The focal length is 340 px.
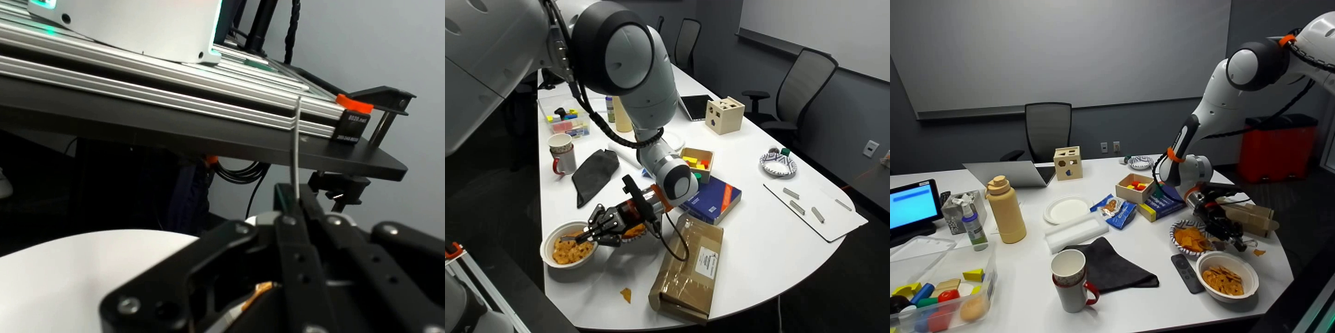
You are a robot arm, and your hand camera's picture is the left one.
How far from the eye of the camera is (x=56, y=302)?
0.699 feet

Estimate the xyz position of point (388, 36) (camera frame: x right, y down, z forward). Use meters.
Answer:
(0.591, -0.467, 1.210)

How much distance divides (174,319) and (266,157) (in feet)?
0.742

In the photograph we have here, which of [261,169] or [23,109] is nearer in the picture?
[23,109]

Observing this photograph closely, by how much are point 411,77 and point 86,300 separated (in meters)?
1.334

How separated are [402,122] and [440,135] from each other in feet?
0.454

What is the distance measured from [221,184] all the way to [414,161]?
803 millimetres

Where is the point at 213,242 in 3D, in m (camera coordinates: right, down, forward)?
(-0.003, 0.025, 0.112)

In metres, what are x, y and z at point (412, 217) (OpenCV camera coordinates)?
(0.798, 0.215, 1.415)

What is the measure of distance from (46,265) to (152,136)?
0.378 feet

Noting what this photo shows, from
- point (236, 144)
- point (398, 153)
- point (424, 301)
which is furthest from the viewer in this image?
point (398, 153)

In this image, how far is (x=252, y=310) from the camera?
0.284 ft

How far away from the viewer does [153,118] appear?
276 millimetres

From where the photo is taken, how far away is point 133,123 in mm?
255

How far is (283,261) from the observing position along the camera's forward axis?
0.095m

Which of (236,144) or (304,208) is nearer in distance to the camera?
(304,208)

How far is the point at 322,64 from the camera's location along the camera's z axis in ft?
4.312

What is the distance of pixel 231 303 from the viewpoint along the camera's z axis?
0.383 ft

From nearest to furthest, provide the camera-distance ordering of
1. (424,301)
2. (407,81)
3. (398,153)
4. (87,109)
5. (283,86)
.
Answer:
1. (424,301)
2. (87,109)
3. (283,86)
4. (407,81)
5. (398,153)

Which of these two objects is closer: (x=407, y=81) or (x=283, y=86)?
(x=283, y=86)

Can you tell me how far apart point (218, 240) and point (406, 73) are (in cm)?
135.0

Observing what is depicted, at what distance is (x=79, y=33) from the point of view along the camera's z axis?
0.292 m

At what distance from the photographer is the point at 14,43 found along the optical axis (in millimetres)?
254
